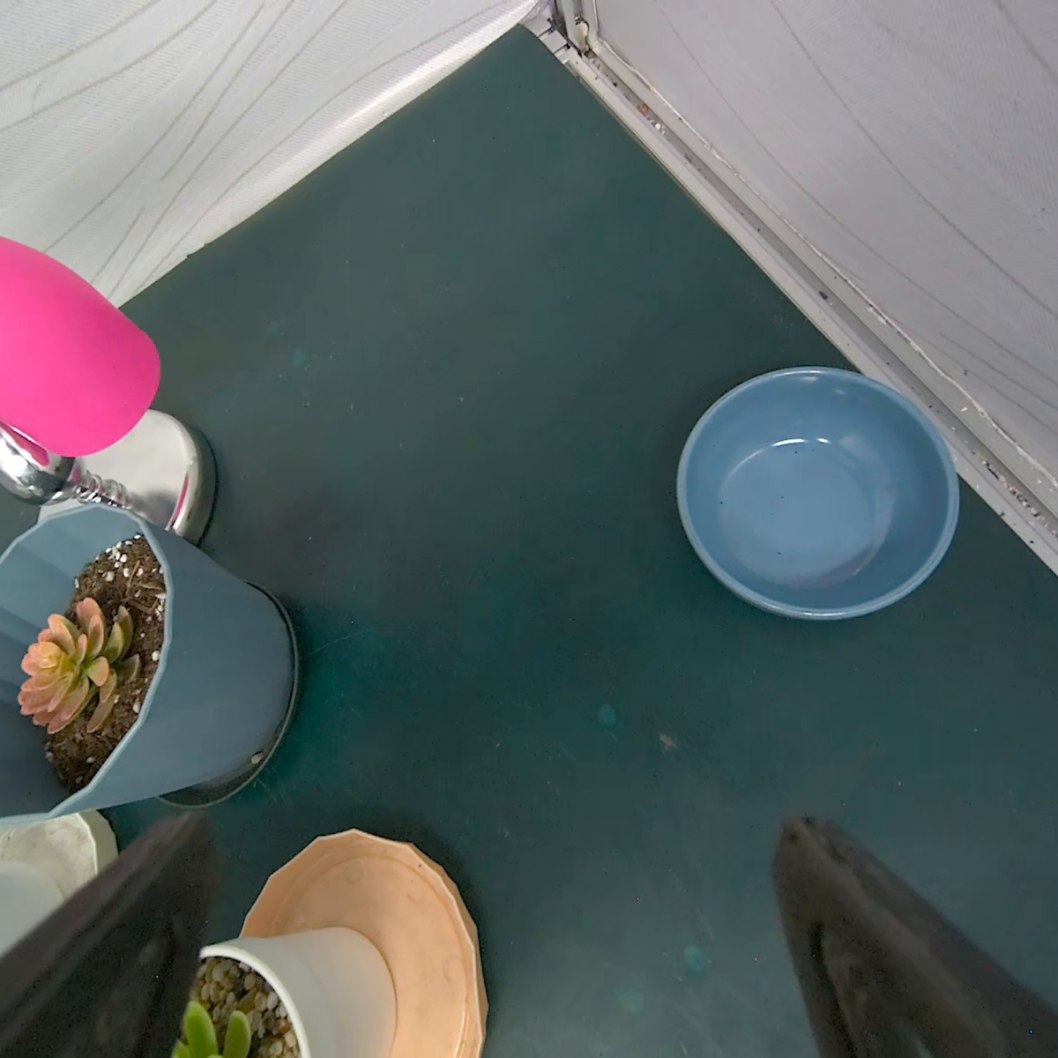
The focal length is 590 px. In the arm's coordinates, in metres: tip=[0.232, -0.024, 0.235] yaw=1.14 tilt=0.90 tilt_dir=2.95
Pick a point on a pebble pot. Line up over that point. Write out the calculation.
Pebble pot: pixel (323, 970)
Where the gripper would land: (614, 817)
Error right in the image ≈ -0.126 m
Error up in the image ≈ -0.058 m
Image right, in the arm's axes = (cos(yaw), sin(yaw)) = (cos(1.14), sin(1.14)) = (0.418, 0.909)
Image up, in the arm's axes = (-sin(yaw), cos(yaw)) = (-0.909, 0.418)
Move = error right × image right + error up × image up = -0.126 × (0.418, 0.909) + (-0.058) × (-0.909, 0.418) = (0.000, -0.139) m
New position = tip + move = (0.232, -0.024) + (0.000, -0.139) = (0.232, -0.163) m
Length of the move = √(0.000² + (-0.139)²) = 0.139 m
Lined up before the move (within 0.02 m)? 0.139 ≥ 0.02, so no
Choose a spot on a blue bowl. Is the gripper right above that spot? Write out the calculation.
Blue bowl: pixel (703, 551)
Where the gripper would land: (614, 817)
Error right in the image ≈ 0.057 m
Error up in the image ≈ 0.115 m
Image right, in the arm's axes = (cos(yaw), sin(yaw)) = (cos(1.14), sin(1.14)) = (0.418, 0.909)
Image up, in the arm's axes = (-sin(yaw), cos(yaw)) = (-0.909, 0.418)
Move = error right × image right + error up × image up = 0.057 × (0.418, 0.909) + 0.115 × (-0.909, 0.418) = (-0.081, 0.100) m
New position = tip + move = (0.232, -0.024) + (-0.081, 0.100) = (0.151, 0.076) m
Length of the move = √((-0.081)² + 0.100²) = 0.129 m
Lined up (within 0.02 m)? 0.129 ≥ 0.02, so no
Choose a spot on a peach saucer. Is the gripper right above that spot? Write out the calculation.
Peach saucer: pixel (395, 907)
Where the gripper would land: (614, 817)
Error right in the image ≈ -0.114 m
Error up in the image ≈ -0.041 m
Image right, in the arm's axes = (cos(yaw), sin(yaw)) = (cos(1.14), sin(1.14)) = (0.418, 0.909)
Image up, in the arm's axes = (-sin(yaw), cos(yaw)) = (-0.909, 0.418)
Move = error right × image right + error up × image up = -0.114 × (0.418, 0.909) + (-0.041) × (-0.909, 0.418) = (-0.010, -0.121) m
New position = tip + move = (0.232, -0.024) + (-0.010, -0.121) = (0.222, -0.145) m
Length of the move = √((-0.010)² + (-0.121)²) = 0.121 m
Lined up (within 0.02 m)? 0.121 ≥ 0.02, so no
